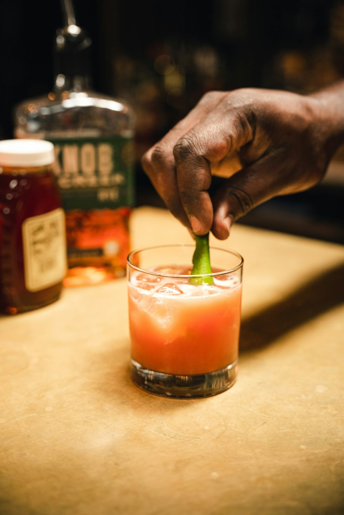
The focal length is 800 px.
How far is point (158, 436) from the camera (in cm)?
51.8
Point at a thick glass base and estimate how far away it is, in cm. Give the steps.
Position in the image: (184, 382)
Edge pixels: (132, 380), (233, 383)
Size in pixels = sqrt((233 - 132)**2 + (383 - 380)**2) = 101 px
True size ~ 7.2 cm
Distance = focal length * true size / size in pixels = 800 * 7.2 / 101 = 57.0 cm
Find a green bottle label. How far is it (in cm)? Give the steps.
Position in the image: (94, 172)
Edge pixels: (55, 160), (132, 182)
Size in pixels = sqrt((132 - 55)**2 + (182 - 160)**2) = 80 px
True size ~ 7.8 cm
Distance = focal length * true size / size in pixels = 800 * 7.8 / 80 = 78.0 cm
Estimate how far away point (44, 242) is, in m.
0.70
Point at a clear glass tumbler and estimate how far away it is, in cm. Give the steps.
Position in the image: (184, 321)
Edge pixels: (179, 245), (187, 396)
Size in pixels = sqrt((187 - 179)**2 + (396 - 245)**2) = 151 px
True size ~ 10.7 cm
Distance = focal length * true size / size in pixels = 800 * 10.7 / 151 = 56.7 cm
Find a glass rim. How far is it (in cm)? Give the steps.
Position in the image: (182, 275)
Edge pixels: (126, 259), (243, 262)
Size in pixels = sqrt((243 - 126)**2 + (262 - 259)**2) = 117 px
True size ~ 8.3 cm
Distance = focal length * true size / size in pixels = 800 * 8.3 / 117 = 56.8 cm
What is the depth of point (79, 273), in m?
0.80
